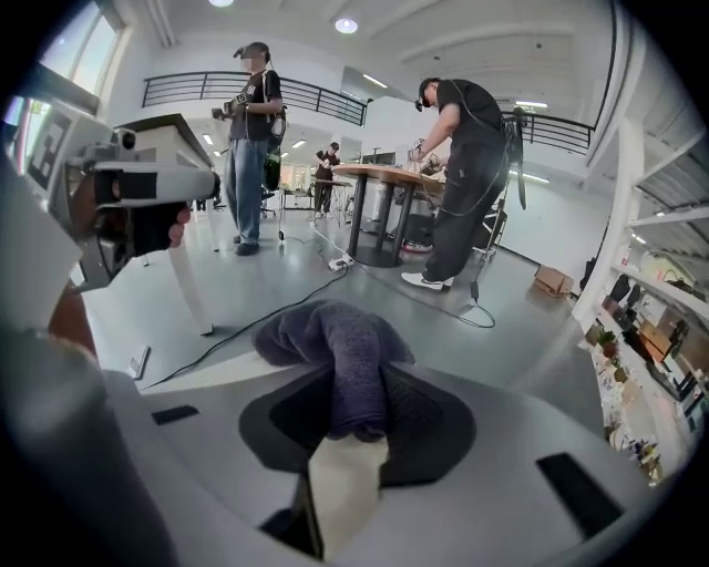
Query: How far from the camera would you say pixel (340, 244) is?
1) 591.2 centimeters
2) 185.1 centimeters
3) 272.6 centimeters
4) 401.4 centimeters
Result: 2) 185.1 centimeters
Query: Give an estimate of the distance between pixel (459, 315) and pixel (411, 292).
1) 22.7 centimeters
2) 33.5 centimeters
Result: 2) 33.5 centimeters
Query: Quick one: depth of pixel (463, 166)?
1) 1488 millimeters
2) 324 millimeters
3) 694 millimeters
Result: 3) 694 millimeters
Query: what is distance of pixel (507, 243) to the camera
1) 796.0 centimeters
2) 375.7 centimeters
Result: 2) 375.7 centimeters
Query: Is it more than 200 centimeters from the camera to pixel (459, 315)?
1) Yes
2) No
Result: 2) No
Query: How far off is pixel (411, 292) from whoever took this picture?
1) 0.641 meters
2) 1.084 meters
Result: 2) 1.084 meters
